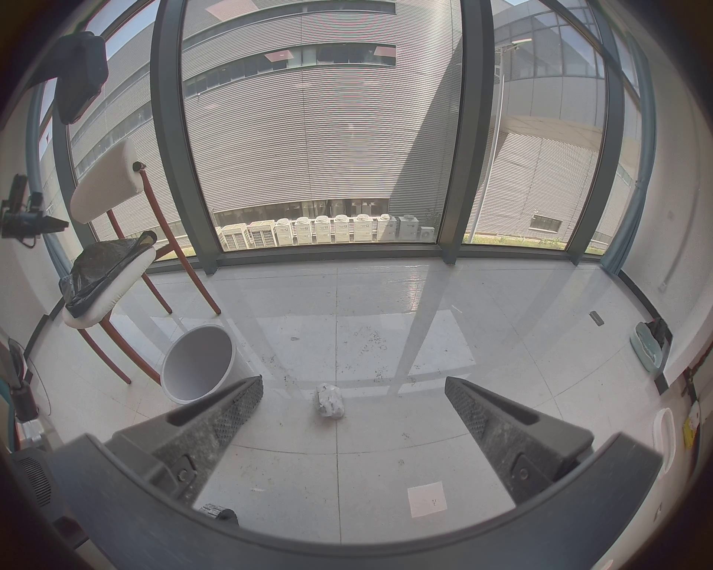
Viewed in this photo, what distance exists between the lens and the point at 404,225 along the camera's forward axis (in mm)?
1109

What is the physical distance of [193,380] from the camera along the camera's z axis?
0.435 meters

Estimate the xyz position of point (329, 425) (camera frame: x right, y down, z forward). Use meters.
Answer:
(-0.074, 0.403, 0.483)

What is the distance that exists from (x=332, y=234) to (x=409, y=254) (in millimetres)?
481

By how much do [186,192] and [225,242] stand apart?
40.3 centimetres

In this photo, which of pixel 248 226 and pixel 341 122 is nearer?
pixel 341 122

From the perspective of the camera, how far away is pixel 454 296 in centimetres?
88.6

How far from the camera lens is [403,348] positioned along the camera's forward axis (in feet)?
2.236

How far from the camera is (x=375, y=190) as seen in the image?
97.4cm

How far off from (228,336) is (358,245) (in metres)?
0.871

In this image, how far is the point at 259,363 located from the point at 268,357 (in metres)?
0.041

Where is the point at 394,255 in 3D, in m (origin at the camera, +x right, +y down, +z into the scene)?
(0.239, -0.181, 1.135)

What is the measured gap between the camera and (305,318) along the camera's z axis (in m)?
0.793

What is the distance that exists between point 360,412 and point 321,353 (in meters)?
0.250

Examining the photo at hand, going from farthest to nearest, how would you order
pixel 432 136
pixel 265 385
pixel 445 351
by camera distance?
pixel 432 136
pixel 445 351
pixel 265 385

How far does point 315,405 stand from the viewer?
1.727 feet

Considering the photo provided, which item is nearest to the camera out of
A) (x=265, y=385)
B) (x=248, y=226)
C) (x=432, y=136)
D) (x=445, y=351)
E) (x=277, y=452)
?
(x=277, y=452)

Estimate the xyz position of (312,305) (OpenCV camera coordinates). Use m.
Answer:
(-0.193, 0.086, 0.852)

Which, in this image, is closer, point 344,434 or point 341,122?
point 344,434

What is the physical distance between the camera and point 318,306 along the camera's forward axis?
84.8cm

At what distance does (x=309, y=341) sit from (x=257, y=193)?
2.756 feet

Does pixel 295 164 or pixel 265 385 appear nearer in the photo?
pixel 265 385

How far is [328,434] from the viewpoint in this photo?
462 mm
